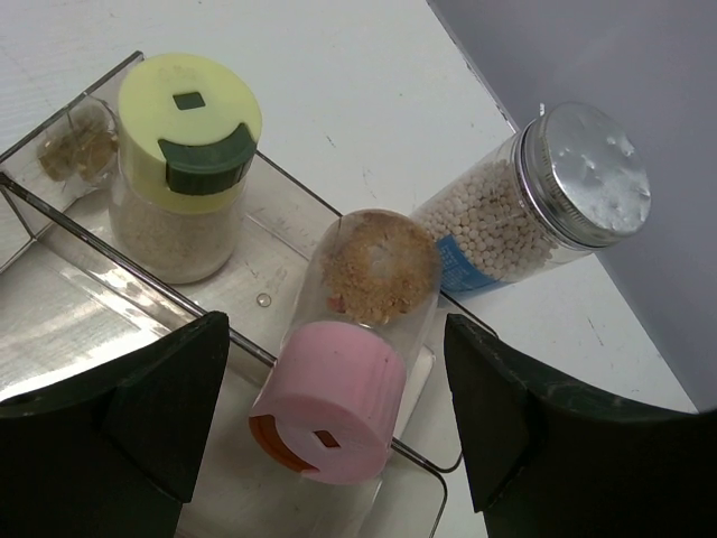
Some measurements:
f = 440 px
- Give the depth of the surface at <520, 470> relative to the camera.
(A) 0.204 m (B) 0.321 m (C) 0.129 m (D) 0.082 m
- (D)
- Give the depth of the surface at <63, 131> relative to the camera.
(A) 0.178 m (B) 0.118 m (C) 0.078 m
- (A)
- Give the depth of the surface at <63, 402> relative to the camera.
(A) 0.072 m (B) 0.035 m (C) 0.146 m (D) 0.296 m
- (A)
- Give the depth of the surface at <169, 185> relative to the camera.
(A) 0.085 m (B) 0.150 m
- (B)
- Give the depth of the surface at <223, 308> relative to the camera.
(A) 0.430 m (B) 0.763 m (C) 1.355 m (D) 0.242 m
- (D)
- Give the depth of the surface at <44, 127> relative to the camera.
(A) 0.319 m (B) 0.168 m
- (B)
